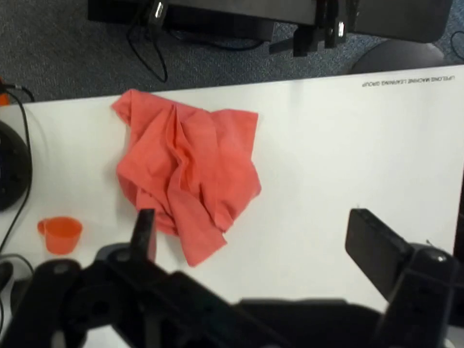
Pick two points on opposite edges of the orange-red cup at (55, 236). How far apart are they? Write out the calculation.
Actual span ≈ 6.1 cm
Endpoints: (41, 236), (80, 236)
Span in the image = 80 - 41 = 39 px
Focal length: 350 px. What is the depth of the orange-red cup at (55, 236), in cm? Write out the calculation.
Distance from the camera = focal length · actual span / span in the image = 350 · 6.1 / 39 = 54.7 cm
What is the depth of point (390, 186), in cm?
63.1
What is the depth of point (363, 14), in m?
0.51
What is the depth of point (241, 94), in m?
0.56
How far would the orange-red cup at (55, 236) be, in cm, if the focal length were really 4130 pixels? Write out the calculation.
Distance from the camera = focal length · actual span / span in the image = 4130 · 6.1 / 39 = 646.0 cm
